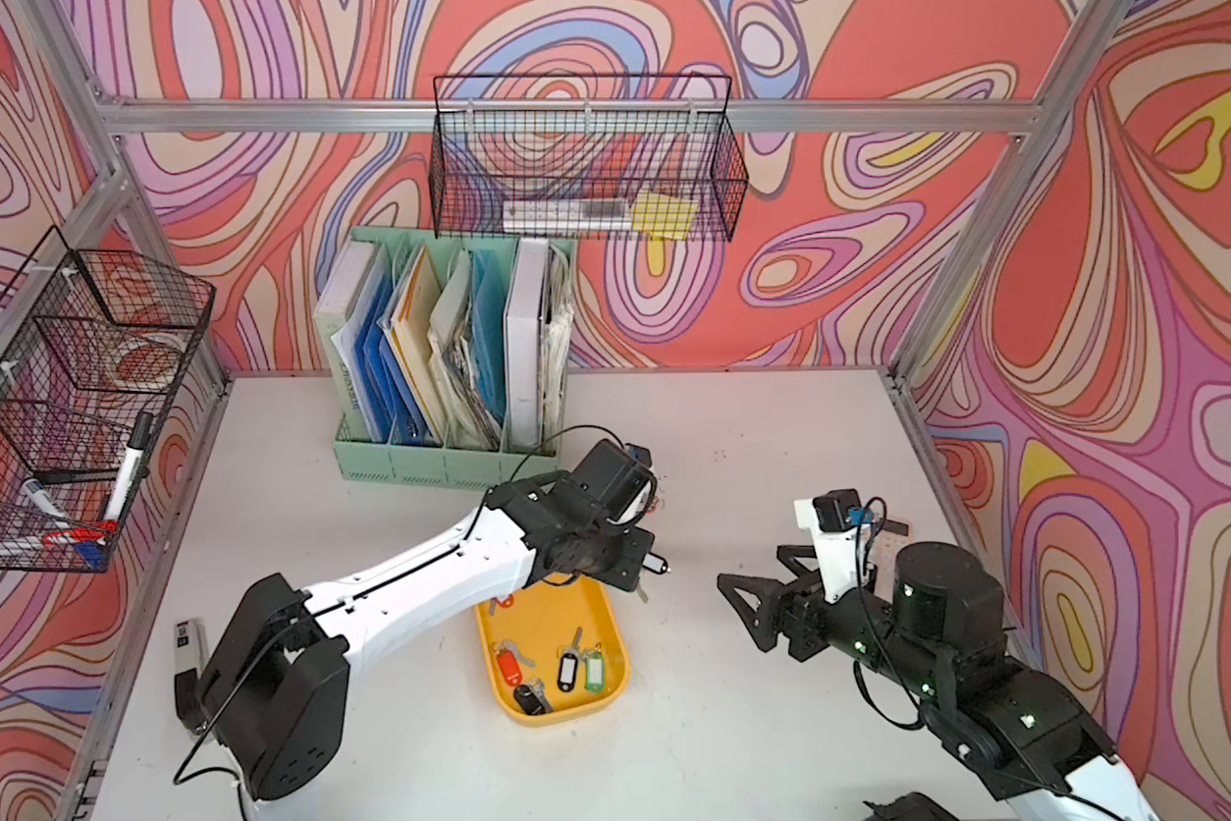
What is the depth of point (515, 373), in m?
1.000
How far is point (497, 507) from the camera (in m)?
0.590
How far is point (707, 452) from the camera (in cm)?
112.3
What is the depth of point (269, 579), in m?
0.486
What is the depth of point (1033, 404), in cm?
95.0
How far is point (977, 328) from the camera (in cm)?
107.6
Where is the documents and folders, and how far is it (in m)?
(434, 348), 0.944 m
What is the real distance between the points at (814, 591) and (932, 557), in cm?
10.4
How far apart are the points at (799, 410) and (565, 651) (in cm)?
58.3
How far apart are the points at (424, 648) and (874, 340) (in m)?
0.906
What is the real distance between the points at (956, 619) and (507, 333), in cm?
60.8
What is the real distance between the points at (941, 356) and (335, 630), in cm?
109.6
